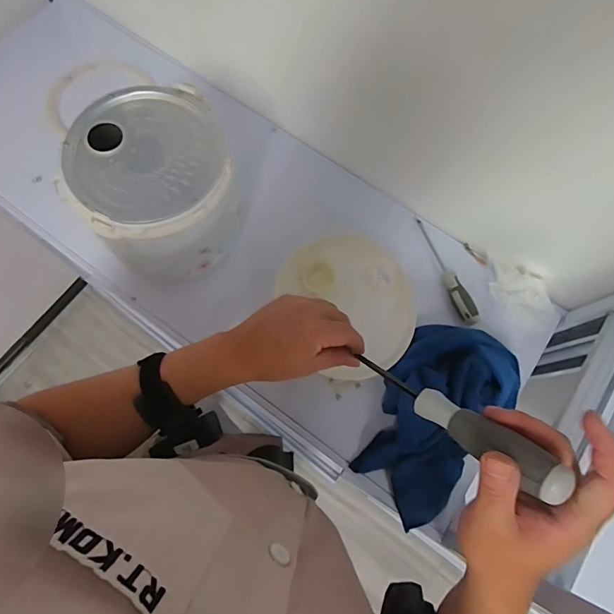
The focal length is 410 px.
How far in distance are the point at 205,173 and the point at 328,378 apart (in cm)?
33.2

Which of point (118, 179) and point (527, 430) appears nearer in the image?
point (527, 430)

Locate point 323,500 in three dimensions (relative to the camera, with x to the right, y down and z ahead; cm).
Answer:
(4.9, 64.5, 139.5)

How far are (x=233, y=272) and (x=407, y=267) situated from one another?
29.3 centimetres

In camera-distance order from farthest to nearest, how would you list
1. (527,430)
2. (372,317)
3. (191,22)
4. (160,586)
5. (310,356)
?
1. (191,22)
2. (372,317)
3. (310,356)
4. (527,430)
5. (160,586)

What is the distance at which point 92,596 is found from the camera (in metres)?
0.186

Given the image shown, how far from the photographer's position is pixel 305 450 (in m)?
1.434

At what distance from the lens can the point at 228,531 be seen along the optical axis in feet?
0.916

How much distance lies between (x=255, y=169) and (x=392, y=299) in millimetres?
317

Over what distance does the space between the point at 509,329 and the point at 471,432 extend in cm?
41.5

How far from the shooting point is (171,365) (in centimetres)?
39.0

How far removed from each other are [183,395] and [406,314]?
0.366 m

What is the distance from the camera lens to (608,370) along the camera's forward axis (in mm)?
560

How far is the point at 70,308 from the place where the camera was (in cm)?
161.4

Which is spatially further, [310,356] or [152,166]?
[152,166]

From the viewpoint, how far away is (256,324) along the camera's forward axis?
0.408 metres

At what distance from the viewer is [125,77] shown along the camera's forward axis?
0.758 meters

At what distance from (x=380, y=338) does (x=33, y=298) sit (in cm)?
144.1

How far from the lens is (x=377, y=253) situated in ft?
2.130

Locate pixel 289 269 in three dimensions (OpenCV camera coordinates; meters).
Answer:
(-0.028, -0.057, 0.601)

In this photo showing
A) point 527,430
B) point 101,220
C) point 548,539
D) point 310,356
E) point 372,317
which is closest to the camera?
point 548,539

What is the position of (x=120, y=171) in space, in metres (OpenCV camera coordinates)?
(-0.222, -0.161, 0.471)

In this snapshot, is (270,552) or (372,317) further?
(372,317)
